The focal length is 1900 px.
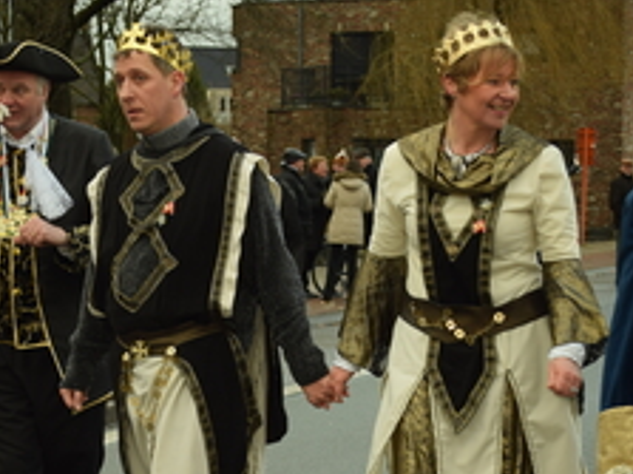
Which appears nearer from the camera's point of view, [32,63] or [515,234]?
[515,234]

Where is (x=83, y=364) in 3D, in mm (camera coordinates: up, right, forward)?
(-387, -706, 5734)

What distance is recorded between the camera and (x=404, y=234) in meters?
5.21

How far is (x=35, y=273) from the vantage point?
611 cm

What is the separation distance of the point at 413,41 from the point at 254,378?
37.8 m

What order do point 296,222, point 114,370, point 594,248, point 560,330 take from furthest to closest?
point 594,248, point 296,222, point 114,370, point 560,330

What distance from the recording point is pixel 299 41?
178ft

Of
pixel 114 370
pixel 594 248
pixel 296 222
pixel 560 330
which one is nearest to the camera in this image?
pixel 560 330

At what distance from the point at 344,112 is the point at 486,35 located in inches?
1890

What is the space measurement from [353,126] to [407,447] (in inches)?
1883

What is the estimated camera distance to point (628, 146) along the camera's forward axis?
50433mm

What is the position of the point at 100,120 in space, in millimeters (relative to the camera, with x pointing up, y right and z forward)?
(2907, -5394, 47539)

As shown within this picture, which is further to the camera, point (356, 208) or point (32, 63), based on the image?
point (356, 208)

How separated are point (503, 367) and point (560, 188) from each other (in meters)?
0.51

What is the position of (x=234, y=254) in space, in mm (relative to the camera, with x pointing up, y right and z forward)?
(-49, -237, 5457)

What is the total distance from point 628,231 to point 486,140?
89 centimetres

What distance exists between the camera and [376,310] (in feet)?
17.3

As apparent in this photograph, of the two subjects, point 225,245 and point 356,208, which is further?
point 356,208

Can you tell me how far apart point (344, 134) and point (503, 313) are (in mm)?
47968

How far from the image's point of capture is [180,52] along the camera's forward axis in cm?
564

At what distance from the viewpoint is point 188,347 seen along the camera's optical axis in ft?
17.8

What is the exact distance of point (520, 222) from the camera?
505 centimetres

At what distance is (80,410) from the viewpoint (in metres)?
5.82
